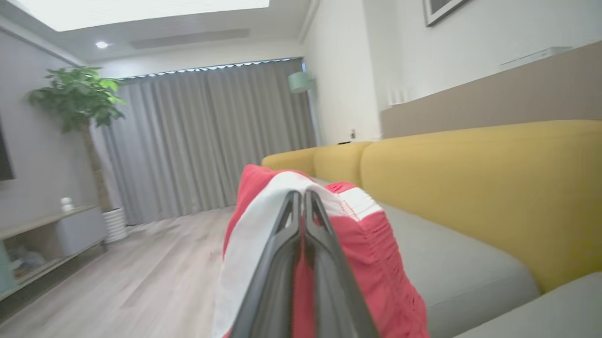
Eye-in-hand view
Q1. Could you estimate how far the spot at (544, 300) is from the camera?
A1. about 42.3 centimeters

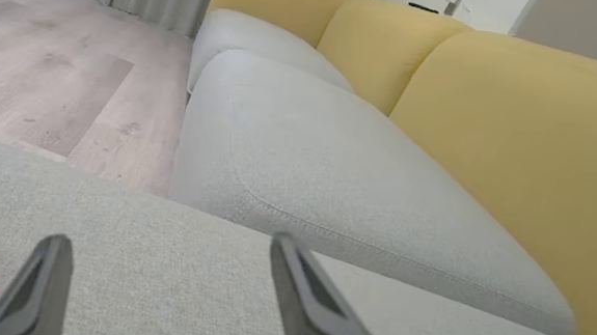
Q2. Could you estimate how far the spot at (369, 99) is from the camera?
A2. about 190.3 centimeters

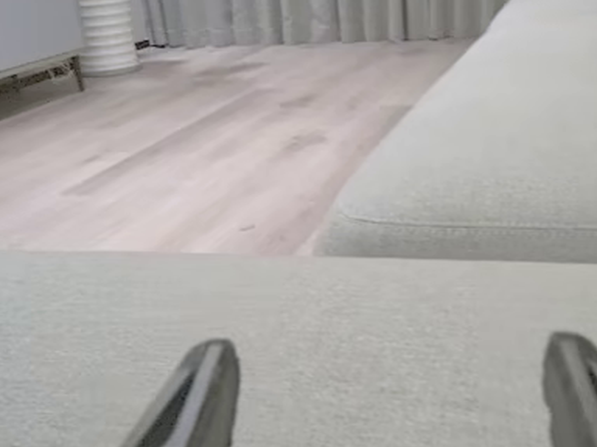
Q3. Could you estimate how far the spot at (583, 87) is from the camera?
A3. about 86.7 centimeters

